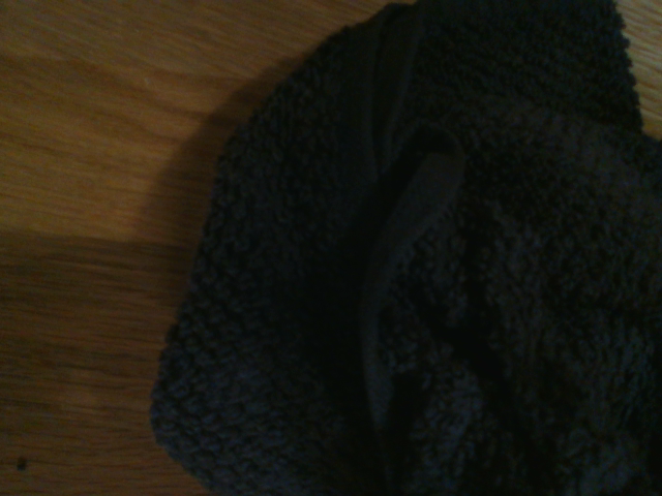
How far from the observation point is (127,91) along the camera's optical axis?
173 millimetres

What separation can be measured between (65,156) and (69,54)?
0.092 ft

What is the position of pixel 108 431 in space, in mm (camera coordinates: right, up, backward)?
(-60, -51, -169)

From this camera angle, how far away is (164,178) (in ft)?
0.57

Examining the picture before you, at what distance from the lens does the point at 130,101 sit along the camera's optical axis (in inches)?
6.80

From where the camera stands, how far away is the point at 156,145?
0.568ft

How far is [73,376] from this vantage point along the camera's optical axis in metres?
0.17

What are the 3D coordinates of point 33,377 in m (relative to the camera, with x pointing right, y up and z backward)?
(-0.079, -0.036, -0.167)

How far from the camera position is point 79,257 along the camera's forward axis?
17.0 cm

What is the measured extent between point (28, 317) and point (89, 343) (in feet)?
0.06

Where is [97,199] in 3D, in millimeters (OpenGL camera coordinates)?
(-64, 11, -171)

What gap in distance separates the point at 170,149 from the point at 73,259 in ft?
0.13

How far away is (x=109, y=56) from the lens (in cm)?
17.3

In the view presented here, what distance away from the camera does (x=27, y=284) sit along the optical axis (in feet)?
0.55

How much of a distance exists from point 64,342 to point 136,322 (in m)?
0.02

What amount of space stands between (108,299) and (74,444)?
3.9cm

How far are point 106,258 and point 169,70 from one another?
5.4cm

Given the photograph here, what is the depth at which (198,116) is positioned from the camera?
174 millimetres
